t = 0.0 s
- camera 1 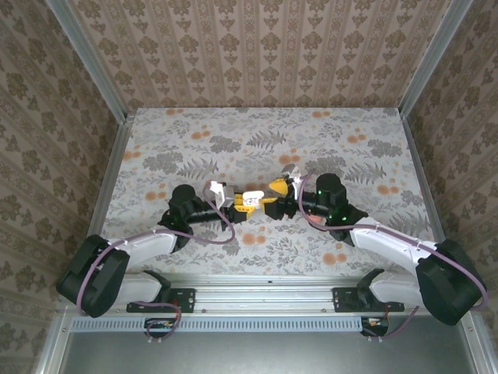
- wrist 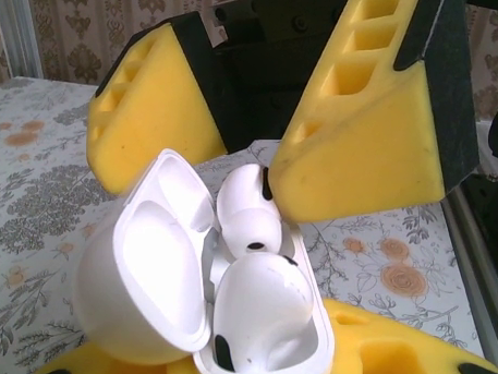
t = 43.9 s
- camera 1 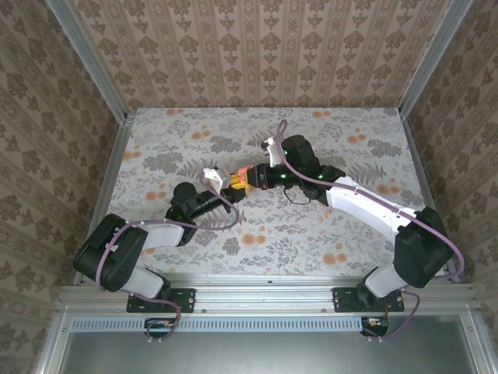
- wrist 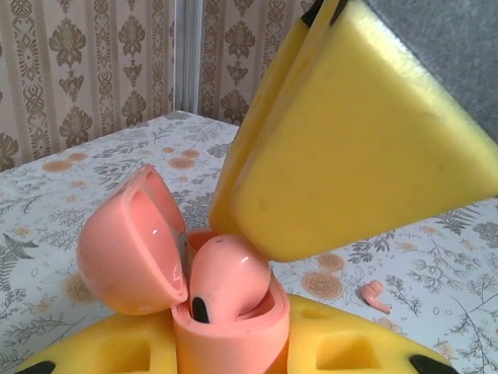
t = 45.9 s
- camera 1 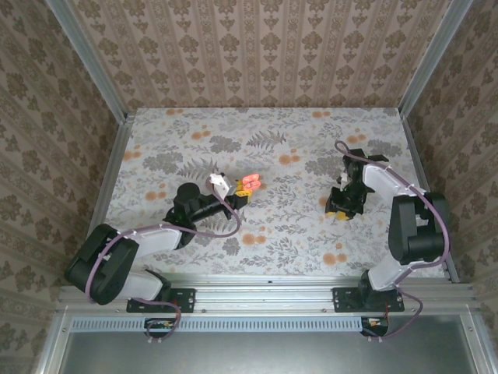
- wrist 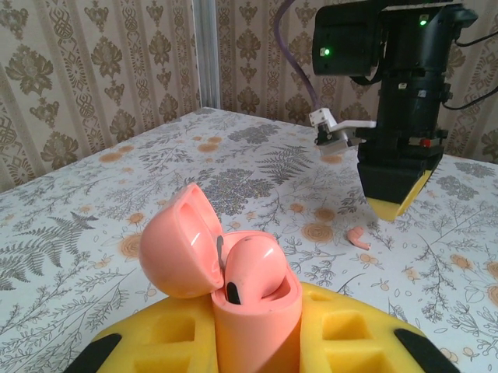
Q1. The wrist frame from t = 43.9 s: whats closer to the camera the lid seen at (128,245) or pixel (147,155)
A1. lid seen at (128,245)

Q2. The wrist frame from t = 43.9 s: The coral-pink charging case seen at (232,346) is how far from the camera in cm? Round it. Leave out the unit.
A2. 7

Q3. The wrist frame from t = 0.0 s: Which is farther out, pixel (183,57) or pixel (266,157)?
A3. pixel (266,157)

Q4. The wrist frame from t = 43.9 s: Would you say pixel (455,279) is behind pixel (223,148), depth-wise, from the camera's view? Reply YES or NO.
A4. NO

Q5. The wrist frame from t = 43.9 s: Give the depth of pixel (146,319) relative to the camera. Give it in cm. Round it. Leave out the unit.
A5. 8

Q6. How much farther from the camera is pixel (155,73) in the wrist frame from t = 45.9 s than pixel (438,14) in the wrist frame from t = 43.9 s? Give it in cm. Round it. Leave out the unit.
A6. 63

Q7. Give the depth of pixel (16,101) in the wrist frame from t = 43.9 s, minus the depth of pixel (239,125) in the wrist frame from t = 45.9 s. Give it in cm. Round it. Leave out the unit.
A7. -18

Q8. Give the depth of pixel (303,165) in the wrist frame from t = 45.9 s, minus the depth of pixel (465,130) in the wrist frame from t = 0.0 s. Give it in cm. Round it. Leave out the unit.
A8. 44

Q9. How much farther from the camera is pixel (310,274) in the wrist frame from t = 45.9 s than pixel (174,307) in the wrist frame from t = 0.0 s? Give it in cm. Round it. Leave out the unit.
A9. 26

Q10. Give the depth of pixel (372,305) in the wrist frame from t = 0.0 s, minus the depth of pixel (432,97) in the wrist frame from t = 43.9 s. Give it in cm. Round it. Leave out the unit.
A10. 30

